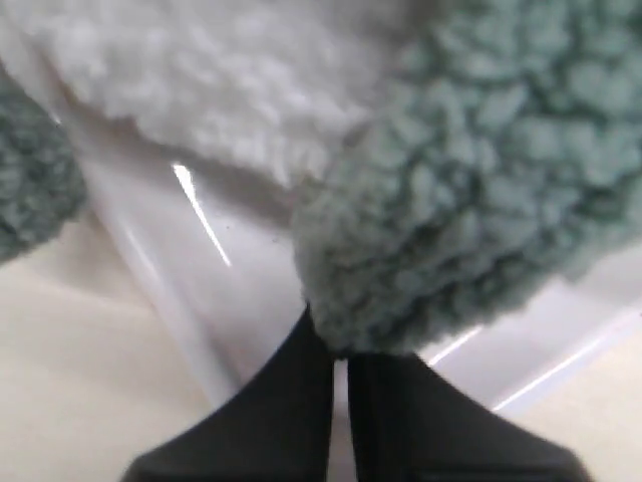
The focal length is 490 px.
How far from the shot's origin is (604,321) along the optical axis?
0.472ft

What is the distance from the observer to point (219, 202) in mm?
138

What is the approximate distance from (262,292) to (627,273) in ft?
0.351

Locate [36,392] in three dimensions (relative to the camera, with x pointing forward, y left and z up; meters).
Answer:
(0.128, 0.072, -0.044)

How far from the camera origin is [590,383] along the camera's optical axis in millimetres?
143

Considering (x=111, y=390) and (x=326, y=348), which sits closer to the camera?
(x=326, y=348)

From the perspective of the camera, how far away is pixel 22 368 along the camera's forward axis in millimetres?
128

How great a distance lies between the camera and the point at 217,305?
0.134m

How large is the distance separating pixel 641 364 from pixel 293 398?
122mm

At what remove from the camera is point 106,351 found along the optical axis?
130 millimetres

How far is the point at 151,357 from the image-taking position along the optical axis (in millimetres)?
131

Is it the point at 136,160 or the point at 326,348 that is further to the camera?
the point at 136,160

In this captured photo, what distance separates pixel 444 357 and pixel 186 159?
0.299 ft

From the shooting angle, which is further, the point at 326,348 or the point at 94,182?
the point at 94,182

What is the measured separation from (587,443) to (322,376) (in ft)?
0.336

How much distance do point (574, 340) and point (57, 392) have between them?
141 millimetres

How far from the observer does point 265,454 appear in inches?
2.21

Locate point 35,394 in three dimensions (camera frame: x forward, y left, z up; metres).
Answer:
(0.127, 0.073, -0.044)

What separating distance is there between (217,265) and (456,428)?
0.087 m

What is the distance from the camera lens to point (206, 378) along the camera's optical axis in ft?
0.424

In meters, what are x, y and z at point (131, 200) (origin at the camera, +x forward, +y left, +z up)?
(0.134, 0.051, 0.006)
